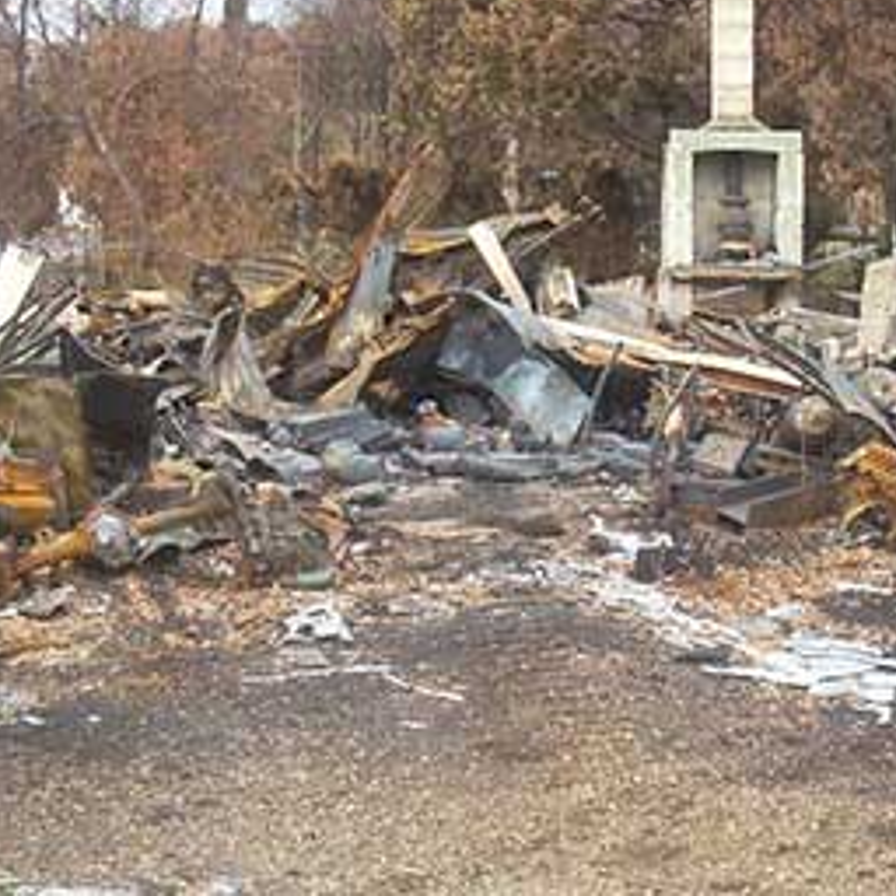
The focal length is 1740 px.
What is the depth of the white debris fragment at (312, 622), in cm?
697.3
